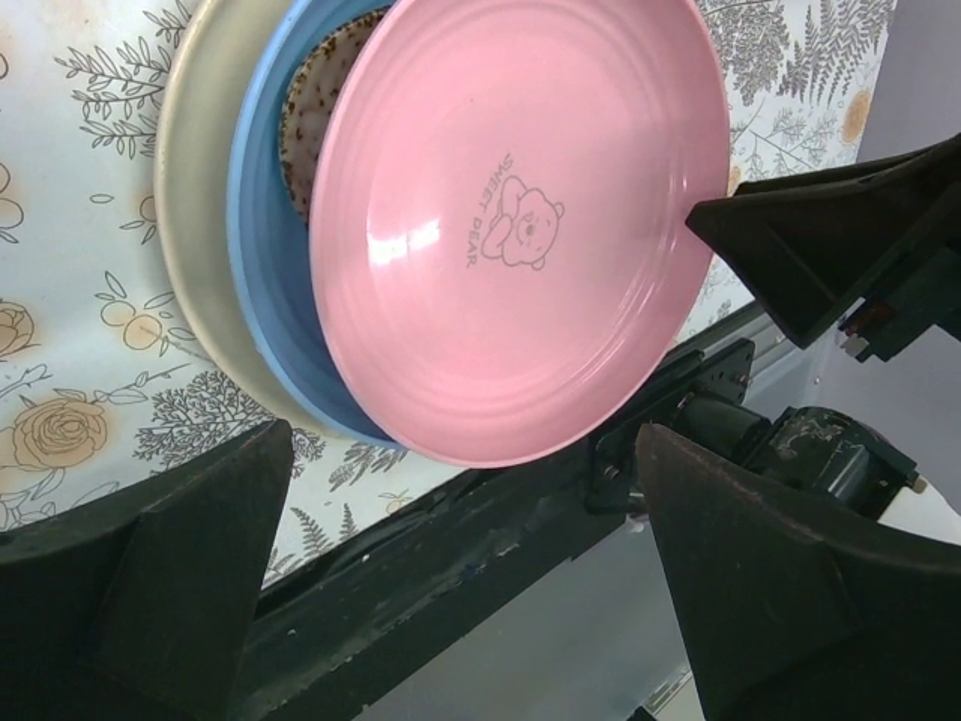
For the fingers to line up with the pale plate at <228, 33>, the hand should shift 7.0 centimetres to the left.
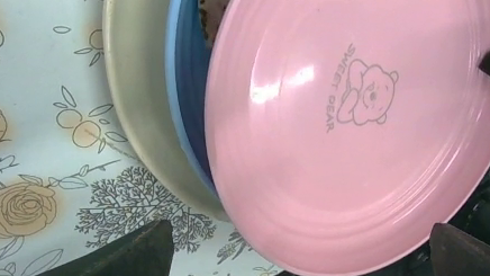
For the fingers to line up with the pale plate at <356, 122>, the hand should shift 2.9 centimetres to the right.
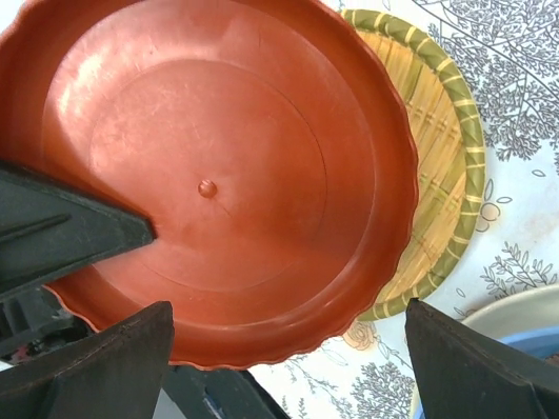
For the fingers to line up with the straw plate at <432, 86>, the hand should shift 6.9 centimetres to the right.
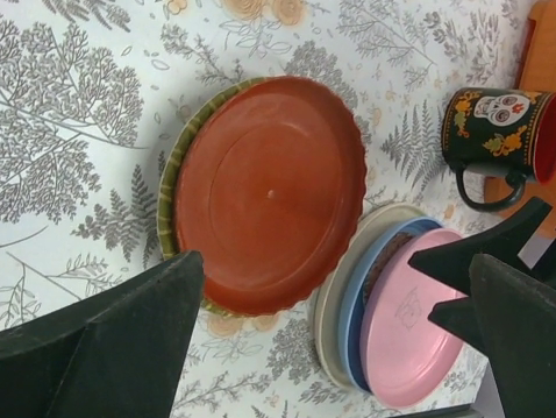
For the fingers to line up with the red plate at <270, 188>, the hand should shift 5.1 centimetres to the left.
